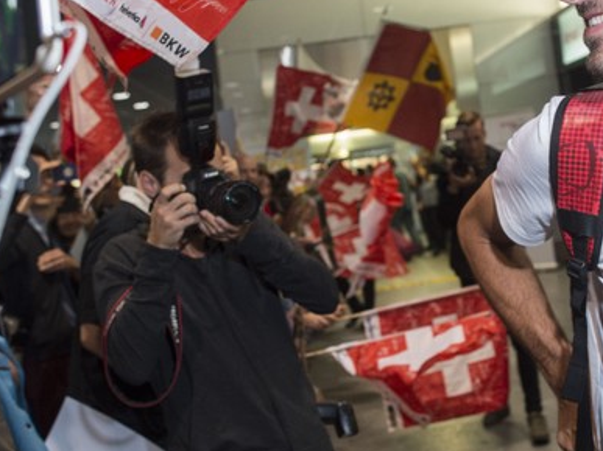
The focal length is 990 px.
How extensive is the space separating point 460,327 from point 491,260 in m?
1.70

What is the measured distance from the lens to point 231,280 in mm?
2544

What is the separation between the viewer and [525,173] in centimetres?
177

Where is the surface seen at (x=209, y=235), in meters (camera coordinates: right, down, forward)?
(-0.22, 0.02, 2.42)

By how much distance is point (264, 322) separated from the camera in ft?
8.31

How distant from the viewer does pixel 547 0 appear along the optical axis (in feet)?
41.0

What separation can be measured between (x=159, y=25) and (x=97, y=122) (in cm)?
286

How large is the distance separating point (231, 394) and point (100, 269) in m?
0.49

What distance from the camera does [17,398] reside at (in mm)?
2489

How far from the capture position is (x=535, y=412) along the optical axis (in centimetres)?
561

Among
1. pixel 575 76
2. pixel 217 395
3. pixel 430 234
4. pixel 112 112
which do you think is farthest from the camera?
pixel 430 234

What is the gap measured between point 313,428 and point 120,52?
3.32 ft

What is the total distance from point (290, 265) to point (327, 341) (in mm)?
7859

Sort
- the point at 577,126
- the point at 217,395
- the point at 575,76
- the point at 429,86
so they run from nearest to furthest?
1. the point at 577,126
2. the point at 217,395
3. the point at 429,86
4. the point at 575,76

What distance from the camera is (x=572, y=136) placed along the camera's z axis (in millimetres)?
1641

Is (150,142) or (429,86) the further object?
(429,86)

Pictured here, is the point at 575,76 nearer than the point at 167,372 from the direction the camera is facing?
No

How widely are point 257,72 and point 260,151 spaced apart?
113cm

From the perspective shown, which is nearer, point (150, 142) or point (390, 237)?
point (150, 142)

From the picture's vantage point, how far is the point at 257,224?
8.29 feet

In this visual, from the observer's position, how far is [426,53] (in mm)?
7453

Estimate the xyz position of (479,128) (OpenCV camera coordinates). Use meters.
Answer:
(1.18, -0.65, 6.50)

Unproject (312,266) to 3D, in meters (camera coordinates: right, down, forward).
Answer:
(0.03, 0.11, 2.64)
